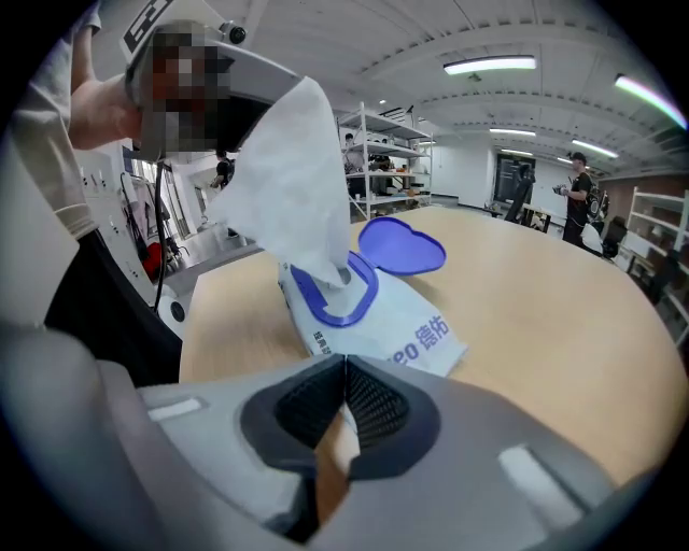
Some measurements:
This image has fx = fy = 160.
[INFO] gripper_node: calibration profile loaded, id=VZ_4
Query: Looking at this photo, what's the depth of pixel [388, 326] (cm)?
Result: 13.2
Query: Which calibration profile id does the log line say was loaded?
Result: VZ_4
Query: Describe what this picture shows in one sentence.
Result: A gripper's view of a white wipe being pulled up from a soft pack on a light wooden table, in a workshop-like room with shelves and people in the background.
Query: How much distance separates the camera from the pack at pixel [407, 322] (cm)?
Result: 13.7
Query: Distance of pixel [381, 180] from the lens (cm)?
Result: 309.5
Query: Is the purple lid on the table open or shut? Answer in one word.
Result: Open
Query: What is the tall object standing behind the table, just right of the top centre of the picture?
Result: It is a white shelving unit with things stored on its shelves.
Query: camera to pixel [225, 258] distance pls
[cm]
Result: 205.9
